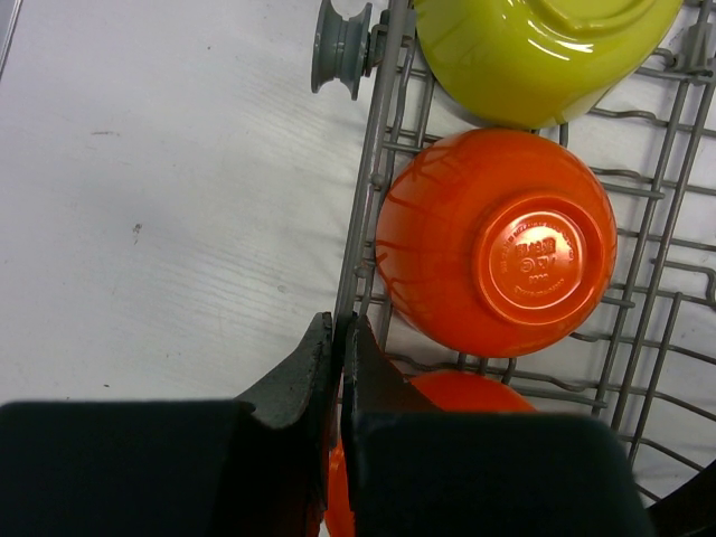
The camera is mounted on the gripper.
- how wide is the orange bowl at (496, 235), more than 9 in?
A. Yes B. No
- B.
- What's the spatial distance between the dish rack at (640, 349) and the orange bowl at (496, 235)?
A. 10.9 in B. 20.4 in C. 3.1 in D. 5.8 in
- D.
